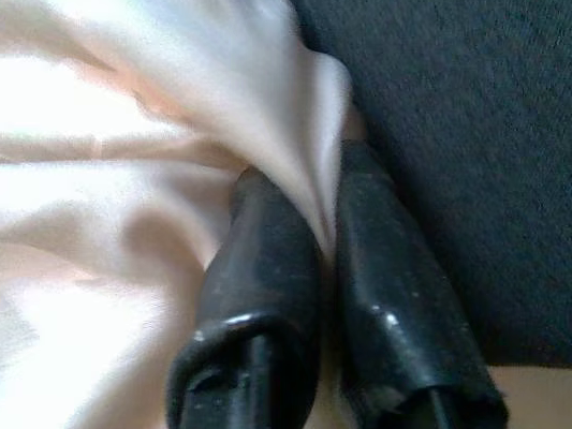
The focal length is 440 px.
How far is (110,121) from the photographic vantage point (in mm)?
81

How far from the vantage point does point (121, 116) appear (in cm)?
8.1

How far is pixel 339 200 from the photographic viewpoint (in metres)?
0.07

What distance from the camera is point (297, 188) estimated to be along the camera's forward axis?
66 mm

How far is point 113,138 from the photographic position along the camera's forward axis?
80mm

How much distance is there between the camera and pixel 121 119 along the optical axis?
0.08 m

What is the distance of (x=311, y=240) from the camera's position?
0.194 ft
